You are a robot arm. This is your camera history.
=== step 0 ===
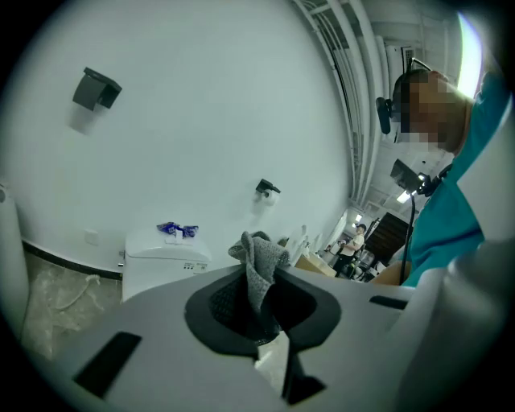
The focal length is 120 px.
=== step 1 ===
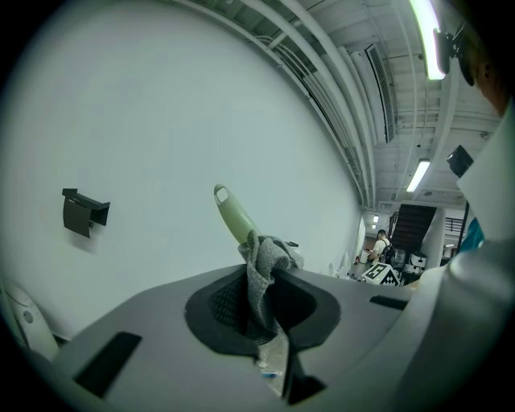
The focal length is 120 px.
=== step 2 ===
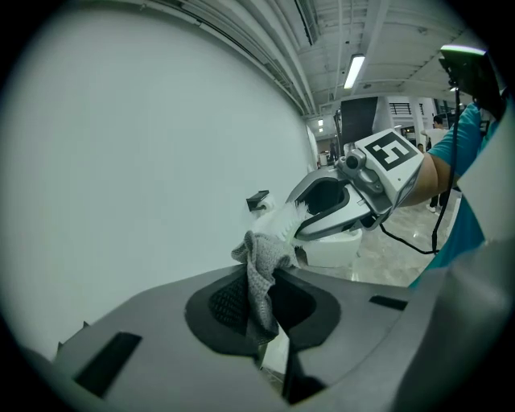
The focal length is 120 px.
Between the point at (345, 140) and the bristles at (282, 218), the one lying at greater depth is the point at (345, 140).
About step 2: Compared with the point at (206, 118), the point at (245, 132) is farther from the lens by 0.291 metres.
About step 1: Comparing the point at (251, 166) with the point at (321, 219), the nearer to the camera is the point at (251, 166).
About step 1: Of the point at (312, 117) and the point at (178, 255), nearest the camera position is the point at (178, 255).
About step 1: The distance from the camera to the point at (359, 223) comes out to 3.702 metres.
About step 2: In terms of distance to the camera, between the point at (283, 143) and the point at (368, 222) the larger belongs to the point at (283, 143).
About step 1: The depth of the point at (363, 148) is 1.339 metres.
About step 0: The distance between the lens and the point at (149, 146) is 0.401 metres.
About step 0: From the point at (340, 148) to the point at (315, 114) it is 0.946 metres.
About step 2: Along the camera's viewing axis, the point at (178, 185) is 0.428 metres out.
